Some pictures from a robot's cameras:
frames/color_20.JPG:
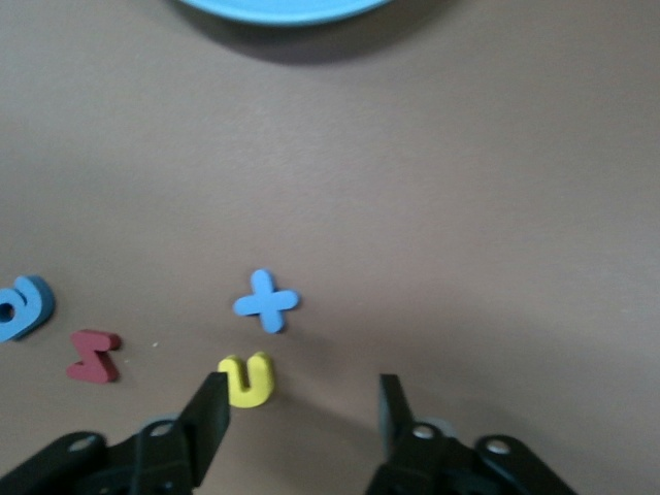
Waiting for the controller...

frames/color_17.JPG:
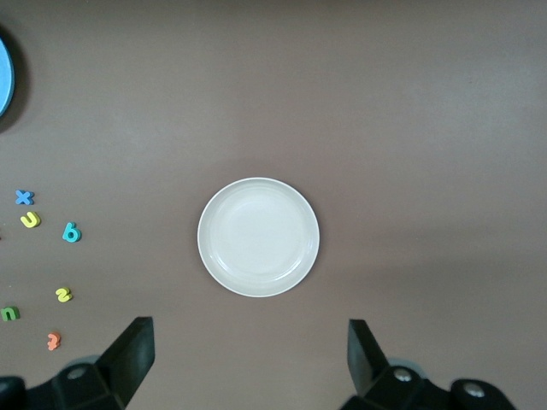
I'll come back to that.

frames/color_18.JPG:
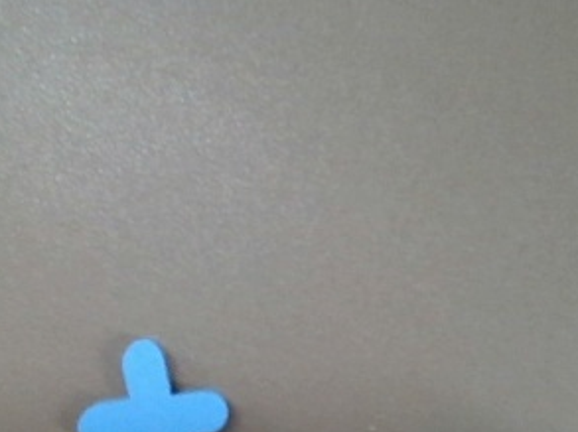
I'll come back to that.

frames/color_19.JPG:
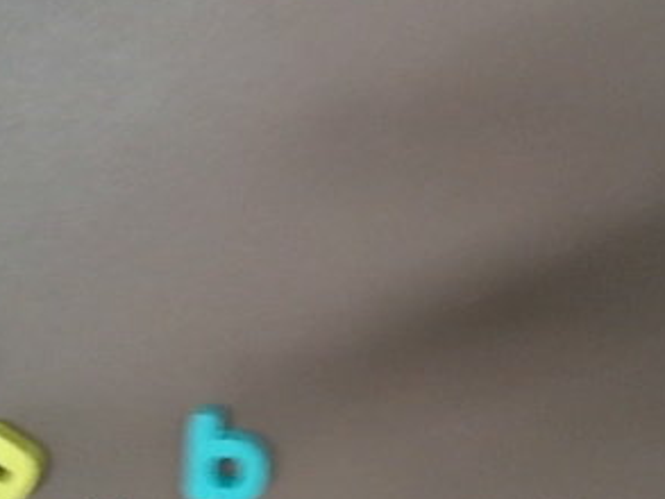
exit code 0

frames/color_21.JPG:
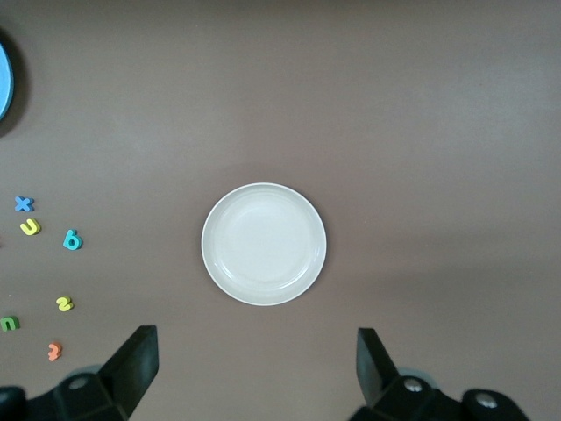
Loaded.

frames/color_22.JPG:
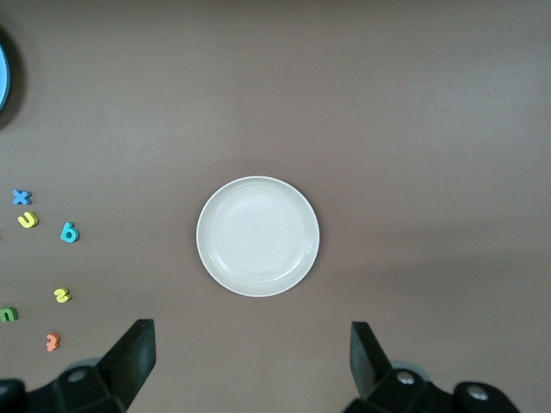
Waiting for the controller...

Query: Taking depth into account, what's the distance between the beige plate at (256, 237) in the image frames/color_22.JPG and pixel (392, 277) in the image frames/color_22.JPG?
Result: 239 mm
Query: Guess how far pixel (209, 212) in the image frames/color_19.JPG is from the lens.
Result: 281 mm
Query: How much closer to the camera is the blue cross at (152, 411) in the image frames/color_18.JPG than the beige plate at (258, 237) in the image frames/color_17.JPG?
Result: 411 mm
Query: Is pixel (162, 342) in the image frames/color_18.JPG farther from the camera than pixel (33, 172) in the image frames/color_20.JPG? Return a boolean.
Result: False
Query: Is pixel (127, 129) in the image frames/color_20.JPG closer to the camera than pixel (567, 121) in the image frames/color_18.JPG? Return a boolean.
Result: False
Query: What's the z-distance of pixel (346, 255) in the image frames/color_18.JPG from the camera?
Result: 160 mm
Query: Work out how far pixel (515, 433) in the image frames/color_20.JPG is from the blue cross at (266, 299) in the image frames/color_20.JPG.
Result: 133 mm
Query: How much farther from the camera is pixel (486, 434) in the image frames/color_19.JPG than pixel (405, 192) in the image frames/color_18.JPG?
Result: 132 mm
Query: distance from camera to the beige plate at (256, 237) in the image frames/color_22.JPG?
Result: 556 mm
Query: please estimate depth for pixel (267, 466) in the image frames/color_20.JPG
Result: 197 mm
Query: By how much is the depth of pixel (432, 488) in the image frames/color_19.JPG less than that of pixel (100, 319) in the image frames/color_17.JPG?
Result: 290 mm
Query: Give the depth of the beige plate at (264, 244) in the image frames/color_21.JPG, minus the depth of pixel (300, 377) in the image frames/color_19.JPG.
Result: 265 mm
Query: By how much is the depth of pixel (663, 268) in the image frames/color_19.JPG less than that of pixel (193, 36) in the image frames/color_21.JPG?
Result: 249 mm
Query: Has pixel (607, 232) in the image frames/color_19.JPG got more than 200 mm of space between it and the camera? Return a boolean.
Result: True
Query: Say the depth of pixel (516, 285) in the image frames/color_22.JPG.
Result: 559 mm
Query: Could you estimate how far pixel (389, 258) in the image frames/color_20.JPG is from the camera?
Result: 189 mm
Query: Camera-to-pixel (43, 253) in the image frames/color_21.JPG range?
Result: 577 mm
